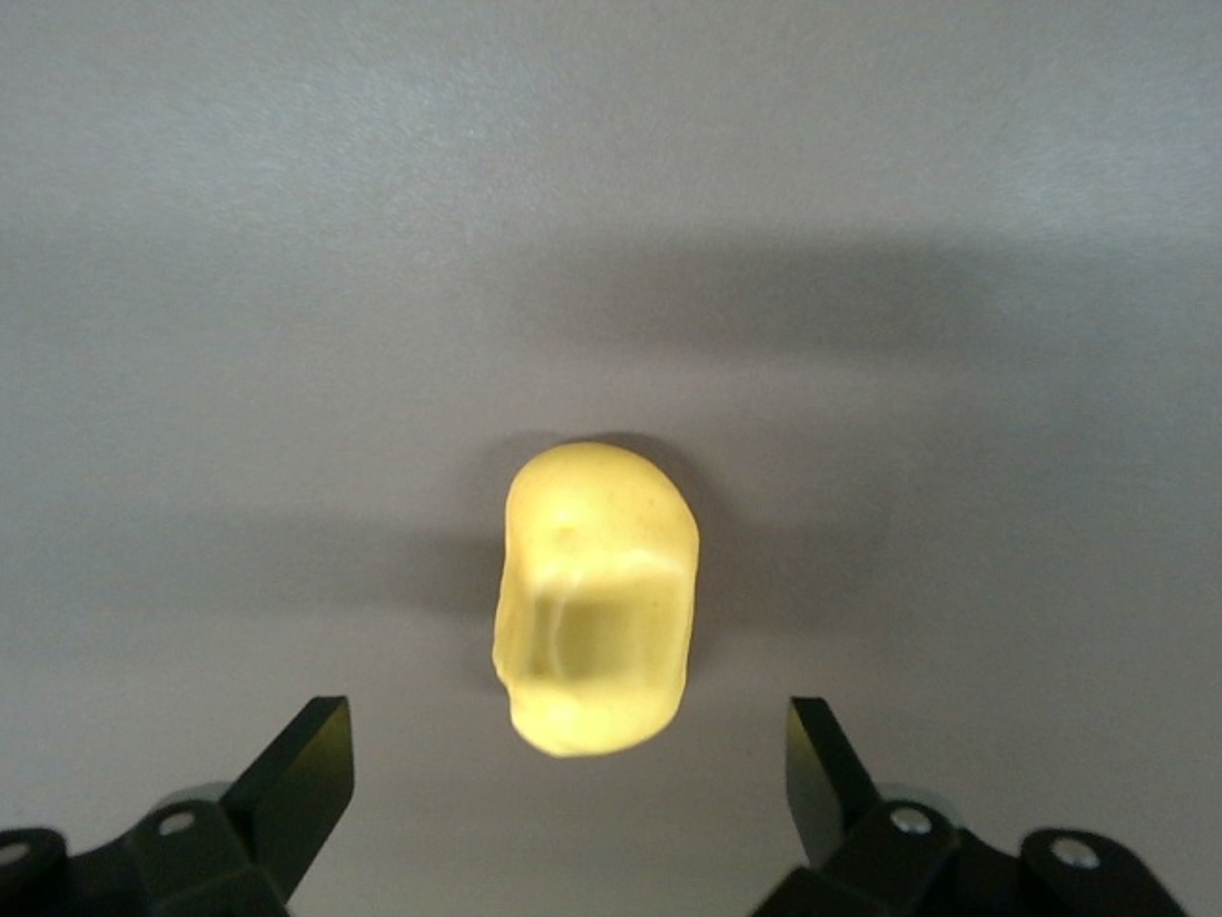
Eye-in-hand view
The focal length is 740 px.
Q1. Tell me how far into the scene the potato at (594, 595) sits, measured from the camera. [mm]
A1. The camera is 174 mm from the potato at (594, 595).

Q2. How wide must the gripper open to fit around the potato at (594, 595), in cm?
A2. Just about 4.8 cm.

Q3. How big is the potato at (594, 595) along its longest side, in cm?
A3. Best guess, 7.9 cm.

